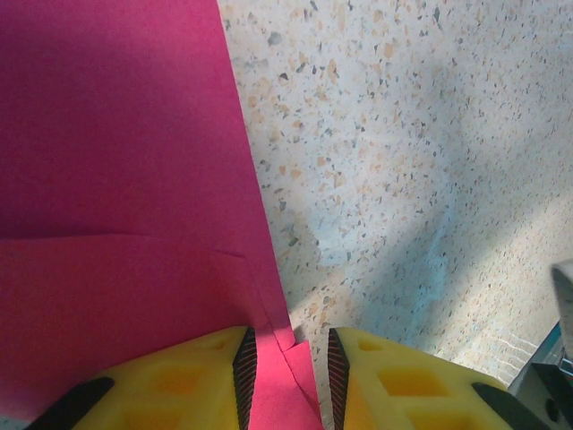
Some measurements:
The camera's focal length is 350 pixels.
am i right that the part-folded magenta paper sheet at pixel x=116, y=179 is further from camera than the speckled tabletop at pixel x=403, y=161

nope

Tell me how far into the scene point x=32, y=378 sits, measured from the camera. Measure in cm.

Close to 6.0 centimeters.

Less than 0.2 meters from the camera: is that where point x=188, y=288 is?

yep

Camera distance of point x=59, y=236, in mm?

Roughly 58 millimeters from the viewpoint.

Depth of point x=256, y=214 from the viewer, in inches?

It's about 3.3 inches away.

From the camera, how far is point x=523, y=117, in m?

Somewhere near 0.183 meters.

